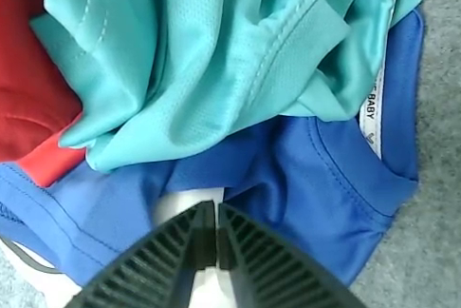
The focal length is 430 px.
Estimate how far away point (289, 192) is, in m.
0.22
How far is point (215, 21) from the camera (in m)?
0.14
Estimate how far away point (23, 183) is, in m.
0.21
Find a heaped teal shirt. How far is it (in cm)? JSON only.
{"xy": [193, 27], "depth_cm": 14.1}
